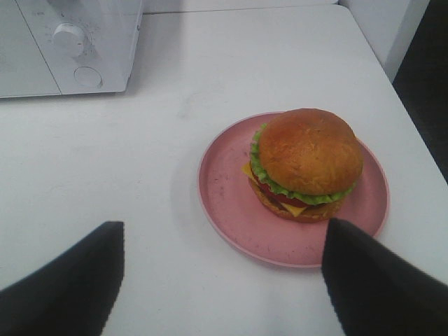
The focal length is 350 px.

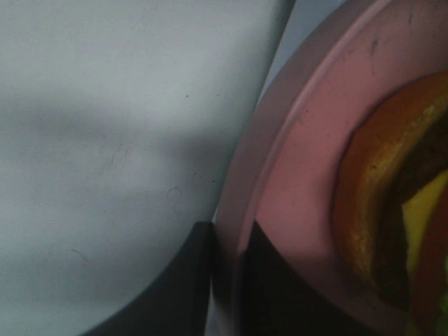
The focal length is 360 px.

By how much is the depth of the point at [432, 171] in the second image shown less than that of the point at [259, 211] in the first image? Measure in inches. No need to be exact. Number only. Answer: 11
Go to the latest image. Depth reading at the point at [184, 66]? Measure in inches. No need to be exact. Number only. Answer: 7
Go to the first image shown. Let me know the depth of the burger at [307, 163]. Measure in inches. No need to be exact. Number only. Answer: 13
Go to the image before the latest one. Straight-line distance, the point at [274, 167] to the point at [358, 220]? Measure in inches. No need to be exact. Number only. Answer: 5
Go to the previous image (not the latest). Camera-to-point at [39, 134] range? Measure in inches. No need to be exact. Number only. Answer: 19
